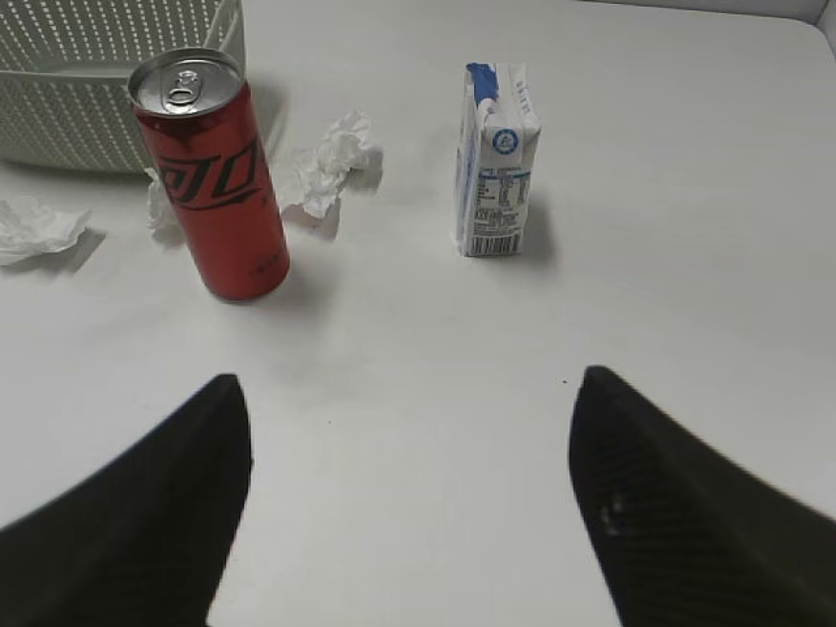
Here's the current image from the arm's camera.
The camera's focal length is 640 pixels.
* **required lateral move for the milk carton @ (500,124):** right
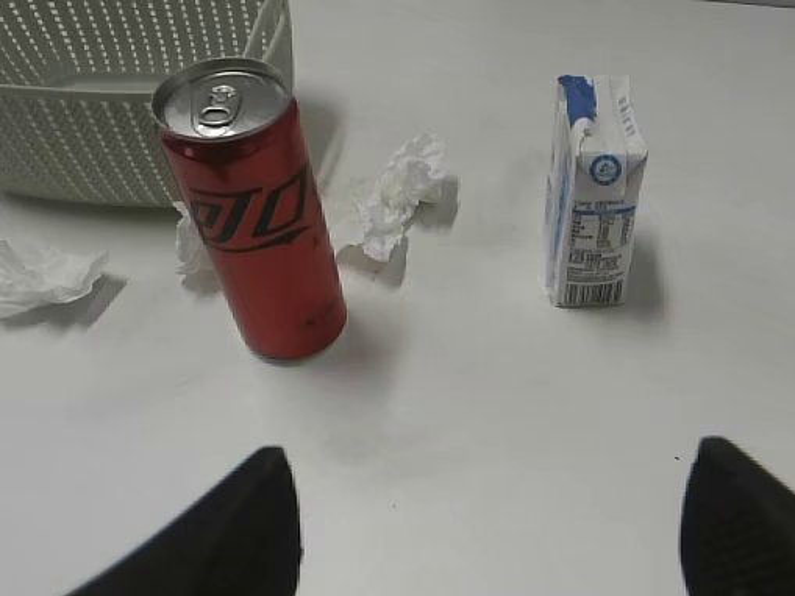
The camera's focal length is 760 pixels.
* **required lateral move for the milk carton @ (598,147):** right
